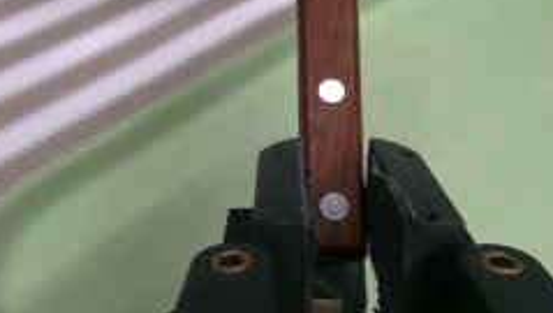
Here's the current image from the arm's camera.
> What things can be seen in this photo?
There is a riveted wooden handle, a black gripper, a pale green surface and a striped woven material.
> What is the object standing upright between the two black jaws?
It is a brown wooden handle with two round metal rivets.
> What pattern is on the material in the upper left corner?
Light and grey-brown stripes
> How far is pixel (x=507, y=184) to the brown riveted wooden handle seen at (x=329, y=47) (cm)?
12.9 centimetres
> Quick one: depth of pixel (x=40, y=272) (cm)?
15.3 centimetres
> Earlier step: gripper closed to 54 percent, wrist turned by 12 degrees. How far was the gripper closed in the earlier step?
The gripper was closed to 54 percent.
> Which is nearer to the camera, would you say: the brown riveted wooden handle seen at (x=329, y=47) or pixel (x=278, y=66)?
the brown riveted wooden handle seen at (x=329, y=47)
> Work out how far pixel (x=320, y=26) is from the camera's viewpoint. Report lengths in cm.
10.3 centimetres
